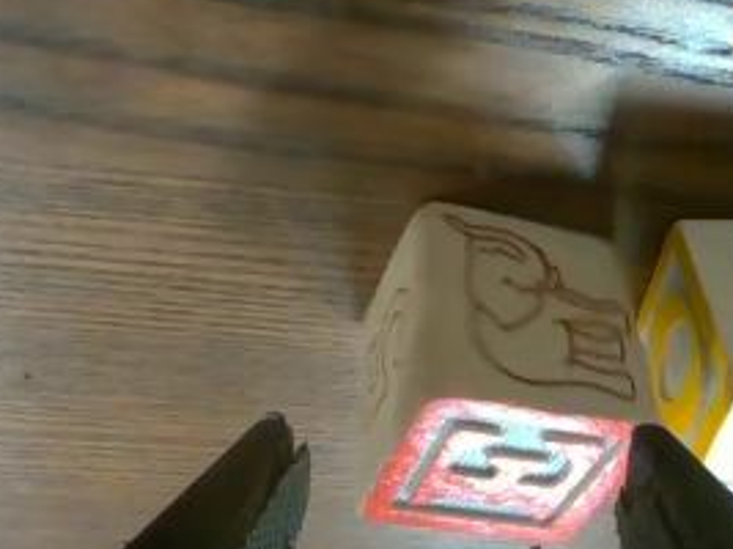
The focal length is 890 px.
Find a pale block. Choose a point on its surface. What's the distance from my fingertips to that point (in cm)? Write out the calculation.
Where the fingertips would meet: at (454, 470), depth ≈ 9.5 cm
Pale block: at (509, 402), depth ≈ 9.6 cm
Ahead = object depth − fingertip depth = 9.6 − 9.5 = 0.1 cm
Right of the fingertips ≈ 0.6 cm
Down from the fingertips ≈ -0.7 cm
Distance = √(ahead² + right² + down²) = √(0.1² + 0.6² + (-0.7)²) = 0.9 cm
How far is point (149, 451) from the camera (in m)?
0.154
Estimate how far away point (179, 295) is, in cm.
12.8
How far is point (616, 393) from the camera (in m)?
0.101
